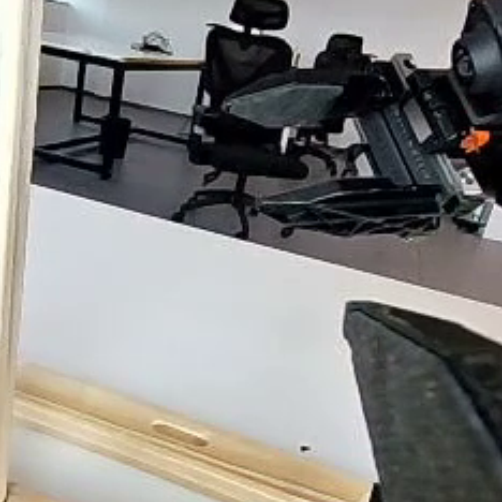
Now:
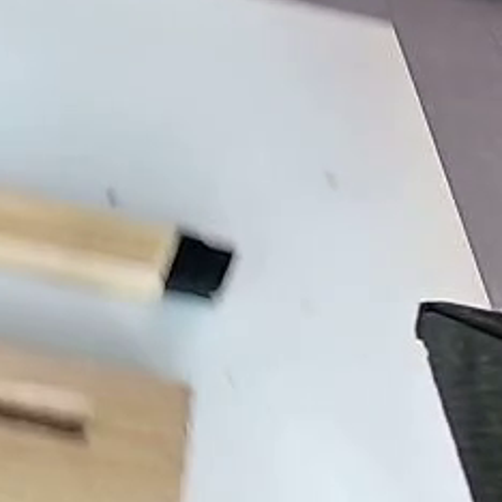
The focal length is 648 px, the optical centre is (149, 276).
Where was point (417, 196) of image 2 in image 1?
out of view
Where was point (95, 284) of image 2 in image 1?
out of view
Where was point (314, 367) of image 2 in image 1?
out of view
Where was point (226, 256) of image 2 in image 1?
out of view
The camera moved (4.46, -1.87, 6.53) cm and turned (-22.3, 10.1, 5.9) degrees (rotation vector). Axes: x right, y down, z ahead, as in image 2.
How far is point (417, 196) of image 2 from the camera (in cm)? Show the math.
Same point in image 1: out of view, so can't triangulate
Depth by eye ≈ 40.2 cm
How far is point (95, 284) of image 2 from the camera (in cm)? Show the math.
Same point in image 1: out of view, so can't triangulate
Depth by eye ≈ 28.6 cm
